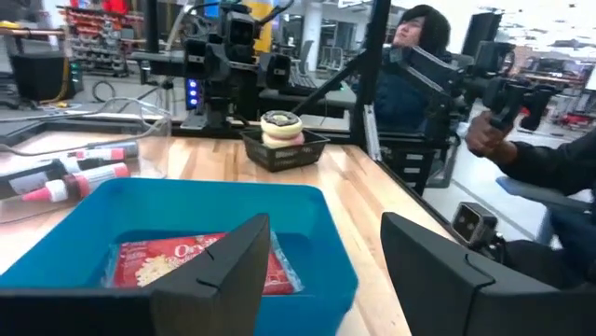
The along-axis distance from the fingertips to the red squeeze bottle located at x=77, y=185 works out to 27.9 centimetres.
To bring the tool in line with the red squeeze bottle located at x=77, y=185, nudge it left.
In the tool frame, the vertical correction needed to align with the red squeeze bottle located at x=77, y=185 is 10.3 centimetres down.
